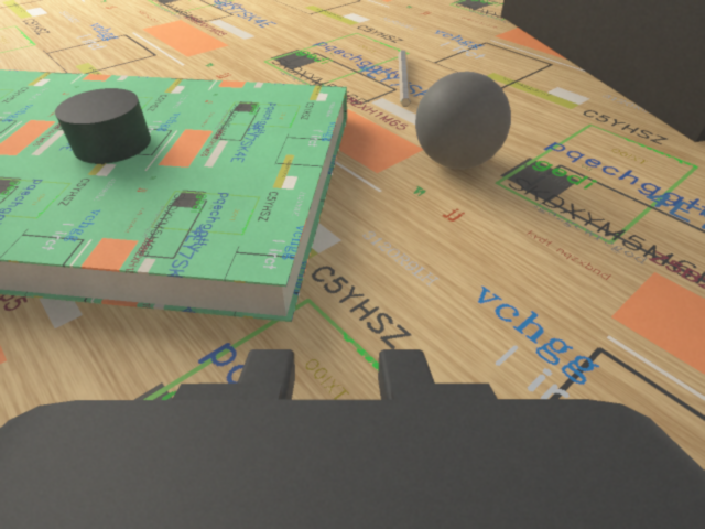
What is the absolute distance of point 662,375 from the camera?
0.475 feet

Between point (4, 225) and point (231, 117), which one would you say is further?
point (231, 117)

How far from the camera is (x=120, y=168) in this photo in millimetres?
195

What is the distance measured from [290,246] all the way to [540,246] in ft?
0.33

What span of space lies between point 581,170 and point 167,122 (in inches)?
7.79

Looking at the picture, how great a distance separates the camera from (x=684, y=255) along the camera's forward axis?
7.21 inches

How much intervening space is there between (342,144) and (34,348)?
0.16m

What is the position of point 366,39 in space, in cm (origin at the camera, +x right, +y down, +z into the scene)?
(1.0, -16.9, 35.3)

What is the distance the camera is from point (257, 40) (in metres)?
0.35

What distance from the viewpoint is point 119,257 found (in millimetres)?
156

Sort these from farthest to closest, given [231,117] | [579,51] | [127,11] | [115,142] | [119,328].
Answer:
[127,11], [579,51], [231,117], [115,142], [119,328]

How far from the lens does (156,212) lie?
0.17 metres

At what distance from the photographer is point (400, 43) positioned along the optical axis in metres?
0.35

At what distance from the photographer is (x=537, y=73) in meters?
0.31

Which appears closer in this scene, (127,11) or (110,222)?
(110,222)

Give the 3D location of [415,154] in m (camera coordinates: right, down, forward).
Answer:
(0.032, -0.055, 0.236)

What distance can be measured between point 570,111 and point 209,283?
226 millimetres

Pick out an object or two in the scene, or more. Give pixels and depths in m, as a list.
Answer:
- cap (104, 125): 0.186 m
- ball (463, 120): 0.196 m
- book (171, 197): 0.180 m
- box (629, 50): 0.272 m
